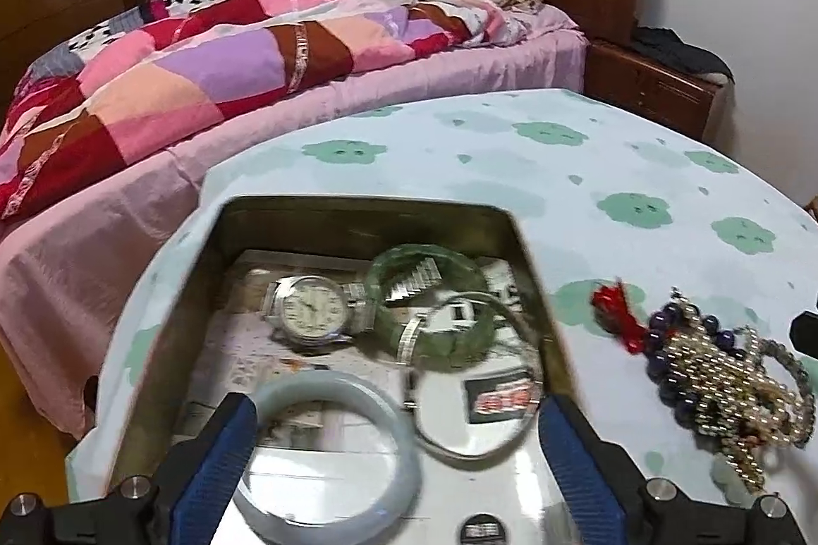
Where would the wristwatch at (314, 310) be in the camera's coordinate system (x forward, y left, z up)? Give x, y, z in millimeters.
(197, 37, -12)
